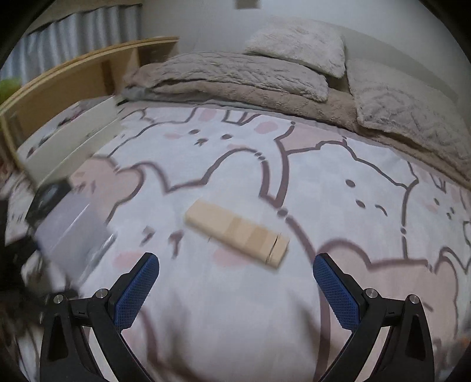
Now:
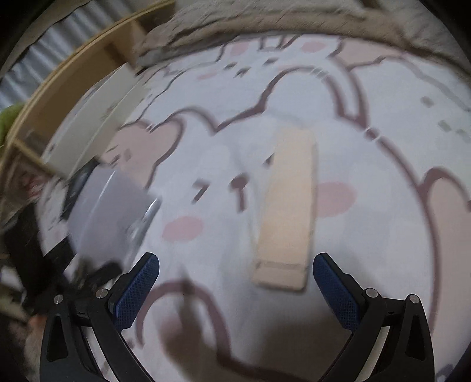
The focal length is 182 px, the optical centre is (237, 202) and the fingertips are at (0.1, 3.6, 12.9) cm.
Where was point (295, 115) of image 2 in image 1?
[228, 192]
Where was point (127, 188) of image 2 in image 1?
[91, 217]
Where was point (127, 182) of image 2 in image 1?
[92, 212]
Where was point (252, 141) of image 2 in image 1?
[191, 207]
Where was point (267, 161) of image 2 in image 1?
[198, 225]
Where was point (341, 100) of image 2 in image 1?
[268, 182]
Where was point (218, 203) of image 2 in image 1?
[159, 248]
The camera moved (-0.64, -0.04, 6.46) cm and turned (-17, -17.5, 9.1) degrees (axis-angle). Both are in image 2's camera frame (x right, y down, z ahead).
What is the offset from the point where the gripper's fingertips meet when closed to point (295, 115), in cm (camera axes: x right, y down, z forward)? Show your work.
In image 1: (228, 192)
Lens distortion: too large to triangulate
Depth by eye ~ 16.2 cm
Right of the camera ~ 5.8 cm
Down from the camera ~ -8.8 cm
From the fingertips = (right, down, depth) - fingertips = (5.8, -8.8, 16.2) - (0.1, 3.6, 12.9) = (5.7, -12.4, 3.3) cm
If I closed now, would that point be between the fingertips? no
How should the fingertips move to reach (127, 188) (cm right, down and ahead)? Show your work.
In image 1: (91, 217)
Lens distortion: too large to triangulate
Depth by eye ~ 15.5 cm
Right of the camera ~ -10.8 cm
Down from the camera ~ -1.4 cm
From the fingertips = (right, down, depth) - fingertips = (-10.8, -1.4, 15.5) - (0.1, 3.6, 12.9) = (-10.9, -5.0, 2.6) cm
If I closed now, would that point be between the fingertips? no
